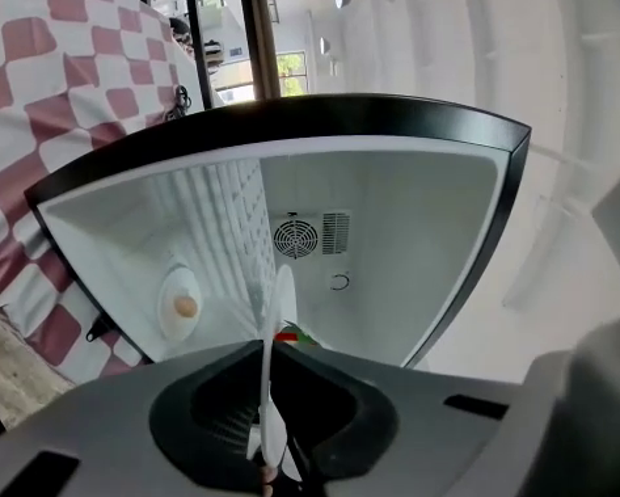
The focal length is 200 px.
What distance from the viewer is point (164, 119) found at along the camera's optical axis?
0.347m

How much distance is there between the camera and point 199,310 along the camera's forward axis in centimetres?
39.8

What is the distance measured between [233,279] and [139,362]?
269 millimetres

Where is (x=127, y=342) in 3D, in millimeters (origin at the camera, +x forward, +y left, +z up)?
(241, 318, -176)

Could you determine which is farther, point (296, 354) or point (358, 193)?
point (358, 193)

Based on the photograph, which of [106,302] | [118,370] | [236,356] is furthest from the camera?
[118,370]

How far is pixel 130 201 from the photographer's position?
21.4 centimetres

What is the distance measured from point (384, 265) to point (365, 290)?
0.100m

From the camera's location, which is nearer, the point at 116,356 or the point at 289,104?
the point at 289,104

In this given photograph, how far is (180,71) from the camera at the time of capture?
1.252 feet

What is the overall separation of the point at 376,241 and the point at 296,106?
27.7 cm

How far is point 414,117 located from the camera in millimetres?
89

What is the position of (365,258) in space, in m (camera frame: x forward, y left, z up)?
(0.384, -0.106, -0.020)

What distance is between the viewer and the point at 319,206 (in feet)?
1.089

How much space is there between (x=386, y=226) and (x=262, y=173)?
0.663 feet

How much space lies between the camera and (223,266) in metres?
0.401

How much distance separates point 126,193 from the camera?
0.205m

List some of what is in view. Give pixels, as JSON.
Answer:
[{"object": "plate", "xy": [275, 308]}, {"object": "strawberry", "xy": [291, 335]}]
